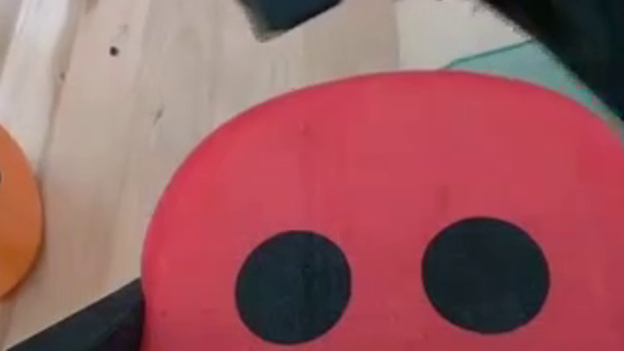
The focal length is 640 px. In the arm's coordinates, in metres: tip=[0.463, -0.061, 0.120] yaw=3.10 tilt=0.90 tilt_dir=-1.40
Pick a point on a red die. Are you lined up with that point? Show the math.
Red die: at (414, 309)
Going straight down, the gripper lands at: (391, 305)
Offset right in the image ≈ 0.006 m
Offset up in the image ≈ -0.008 m
Image right, in the arm's axes = (cos(yaw), sin(yaw)) = (cos(3.10), sin(3.10)) = (-0.999, 0.042)
Image up, in the arm's axes = (-sin(yaw), cos(yaw)) = (-0.042, -0.999)
Move = offset right × image right + offset up × image up = 0.006 × (-0.999, 0.042) + (-0.008) × (-0.042, -0.999) = (-0.006, 0.008) m
New position = tip + move = (0.463, -0.061) + (-0.006, 0.008) = (0.457, -0.053) m
Length of the move = √((-0.006)² + 0.008²) = 0.010 m
Lined up (within 0.02 m)? 0.010 < 0.02, so yes
